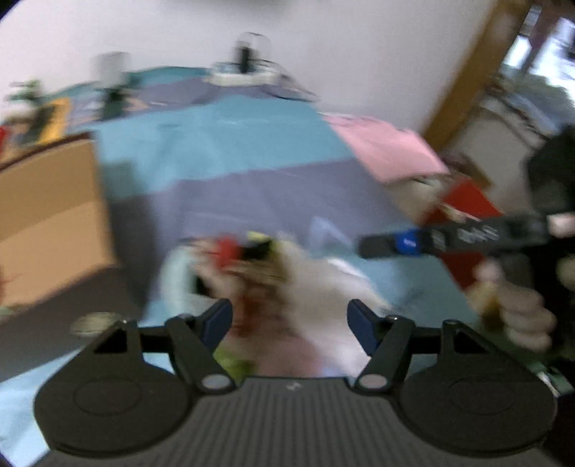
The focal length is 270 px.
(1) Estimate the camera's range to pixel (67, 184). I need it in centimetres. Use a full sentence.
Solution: The camera sees pixel (67, 184) at a depth of 24.6cm.
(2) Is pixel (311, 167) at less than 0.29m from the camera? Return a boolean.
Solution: false
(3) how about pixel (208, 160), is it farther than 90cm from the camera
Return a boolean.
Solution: false
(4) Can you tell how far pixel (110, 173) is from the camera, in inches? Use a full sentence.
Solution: The range from the camera to pixel (110, 173) is 12.7in.
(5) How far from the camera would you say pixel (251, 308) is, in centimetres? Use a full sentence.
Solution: Seen from the camera, pixel (251, 308) lies at a depth of 21.0cm.
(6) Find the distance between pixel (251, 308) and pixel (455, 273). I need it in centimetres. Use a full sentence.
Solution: The real-world distance between pixel (251, 308) and pixel (455, 273) is approximately 43.7cm.
